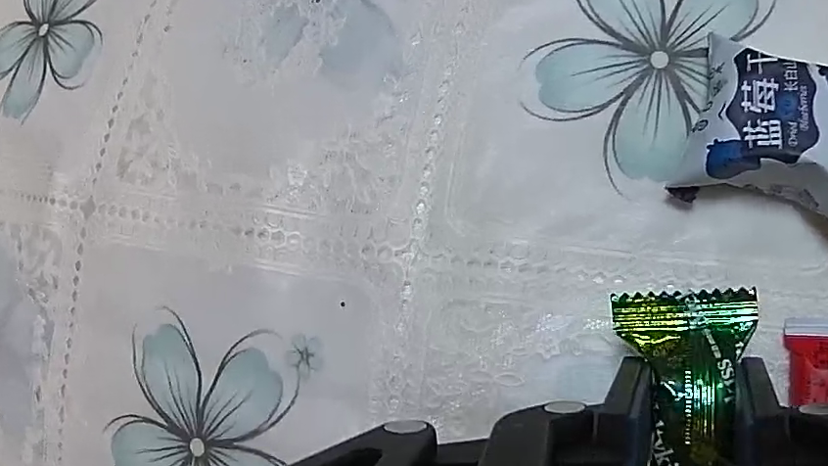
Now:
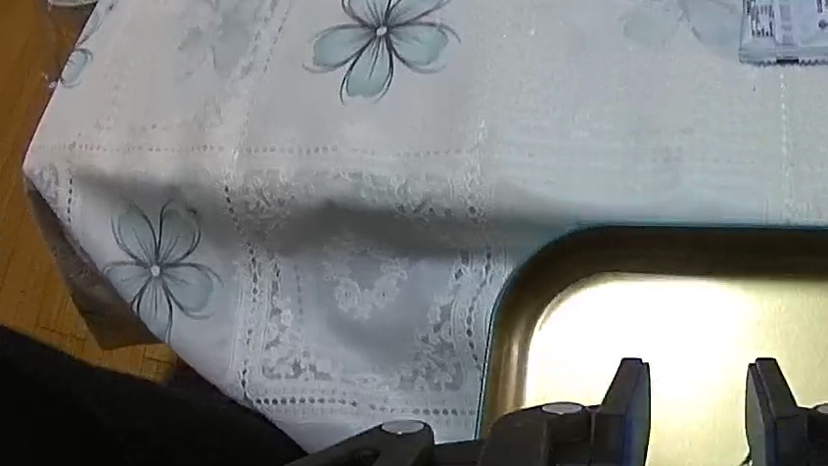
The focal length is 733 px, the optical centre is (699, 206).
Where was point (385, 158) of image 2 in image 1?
out of view
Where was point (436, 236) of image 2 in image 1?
out of view
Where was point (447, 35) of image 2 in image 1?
out of view
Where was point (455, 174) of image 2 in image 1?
out of view
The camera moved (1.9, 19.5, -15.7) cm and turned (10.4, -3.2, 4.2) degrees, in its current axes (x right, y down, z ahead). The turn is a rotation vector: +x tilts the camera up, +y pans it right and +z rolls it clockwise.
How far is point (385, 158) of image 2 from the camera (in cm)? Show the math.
In image 1: out of view, so can't triangulate
Estimated depth ≈ 28.9 cm
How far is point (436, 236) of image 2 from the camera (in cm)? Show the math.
In image 1: out of view, so can't triangulate
Estimated depth ≈ 29.2 cm
